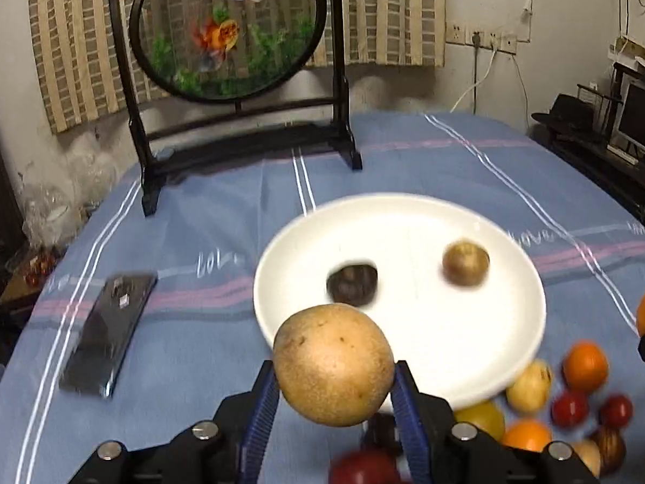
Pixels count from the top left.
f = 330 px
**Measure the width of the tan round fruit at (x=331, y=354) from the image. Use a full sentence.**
Side to side, the width of the tan round fruit at (x=331, y=354) is about 4.0 cm.

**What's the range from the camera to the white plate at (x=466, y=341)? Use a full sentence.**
In camera coordinates, the white plate at (x=466, y=341) has a depth of 25.4 cm.

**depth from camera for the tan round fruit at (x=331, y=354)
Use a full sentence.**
The tan round fruit at (x=331, y=354) is at a depth of 10.2 cm.

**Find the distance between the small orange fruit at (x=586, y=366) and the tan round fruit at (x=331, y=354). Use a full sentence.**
The tan round fruit at (x=331, y=354) lies at a distance from the small orange fruit at (x=586, y=366) of about 22.1 cm.

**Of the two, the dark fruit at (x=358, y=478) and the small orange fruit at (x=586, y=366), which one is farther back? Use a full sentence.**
Seen from the camera, of the dark fruit at (x=358, y=478) and the small orange fruit at (x=586, y=366) the further one is the small orange fruit.

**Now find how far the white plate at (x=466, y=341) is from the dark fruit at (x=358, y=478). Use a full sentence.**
The segment joining the dark fruit at (x=358, y=478) and the white plate at (x=466, y=341) has a length of 14.8 cm.

